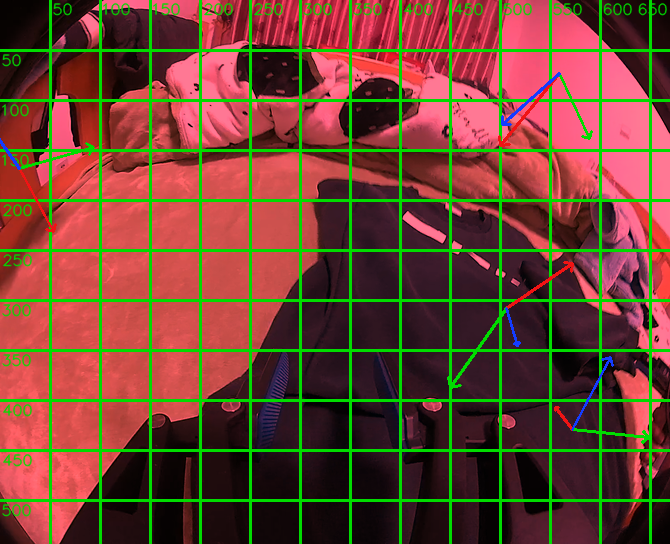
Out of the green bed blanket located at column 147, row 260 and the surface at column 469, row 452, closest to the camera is the surface at column 469, row 452.
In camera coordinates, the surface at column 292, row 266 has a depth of twenty-five centimetres.
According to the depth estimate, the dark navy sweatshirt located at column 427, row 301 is twenty-two centimetres from the camera.
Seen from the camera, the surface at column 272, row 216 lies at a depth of thirty centimetres.
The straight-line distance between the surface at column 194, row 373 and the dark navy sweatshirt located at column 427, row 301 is twenty centimetres.
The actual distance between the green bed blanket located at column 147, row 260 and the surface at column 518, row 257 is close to fifty-two centimetres.
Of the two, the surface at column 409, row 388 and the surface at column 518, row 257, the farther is the surface at column 518, row 257.
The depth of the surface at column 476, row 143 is thirty-nine centimetres.
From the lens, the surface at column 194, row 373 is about sixteen centimetres away.
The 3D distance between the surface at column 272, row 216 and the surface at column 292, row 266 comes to nine centimetres.
